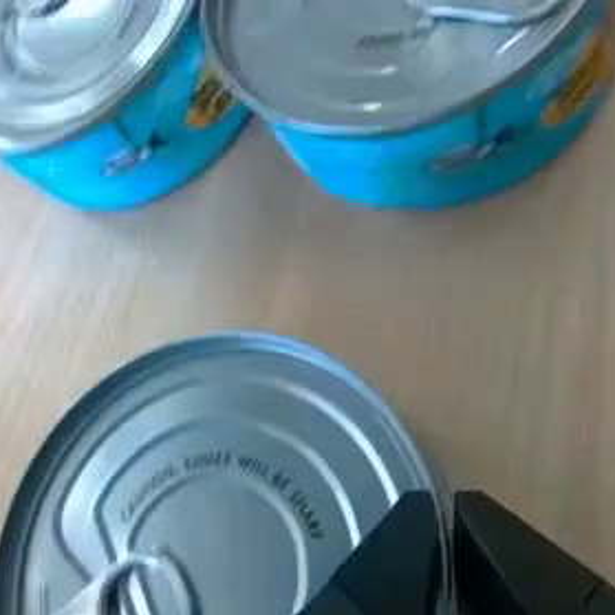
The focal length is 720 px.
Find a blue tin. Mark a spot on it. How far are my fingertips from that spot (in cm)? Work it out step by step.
Where the fingertips would meet: at (452, 528), depth ≈ 11.0 cm
Blue tin: at (441, 164), depth ≈ 13.9 cm
Ahead = object depth - fingertip depth = 13.9 - 11.0 = 2.9 cm
Right of the fingertips ≈ 0.1 cm
Down from the fingertips ≈ -6.6 cm
Distance = √(ahead² + right² + down²) = √(2.9² + 0.1² + (-6.6)²) = 7.2 cm
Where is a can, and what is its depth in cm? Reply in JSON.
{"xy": [76, 89], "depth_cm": 15.0}
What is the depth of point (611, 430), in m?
0.131
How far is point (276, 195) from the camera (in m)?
0.165
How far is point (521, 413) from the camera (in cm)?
13.6
